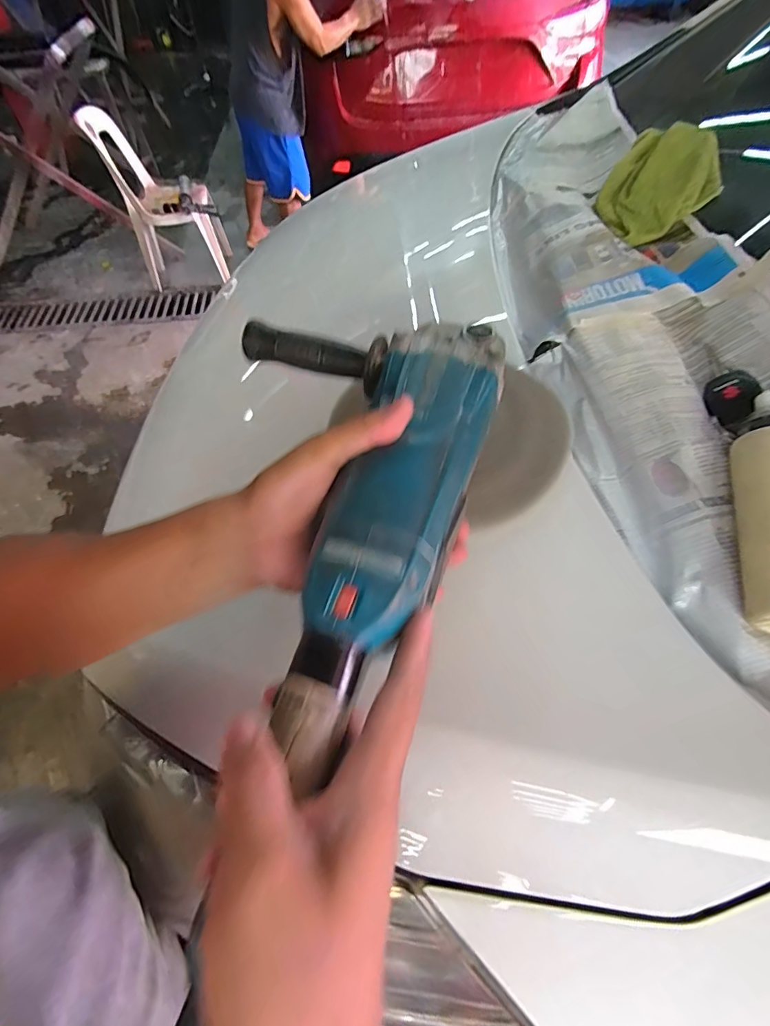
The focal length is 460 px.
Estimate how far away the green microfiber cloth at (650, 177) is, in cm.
56.8
